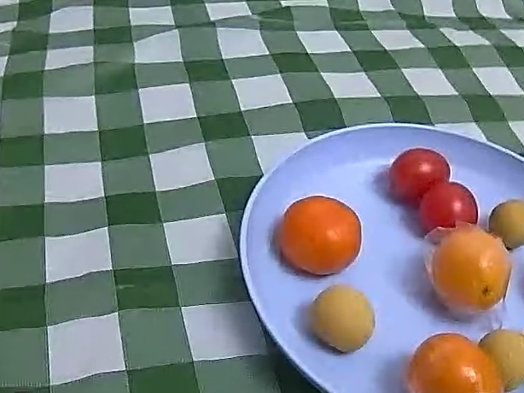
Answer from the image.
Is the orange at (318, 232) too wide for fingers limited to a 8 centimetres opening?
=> No.
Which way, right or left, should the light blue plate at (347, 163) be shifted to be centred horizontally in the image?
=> Left.
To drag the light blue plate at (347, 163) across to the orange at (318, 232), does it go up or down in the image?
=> Down.
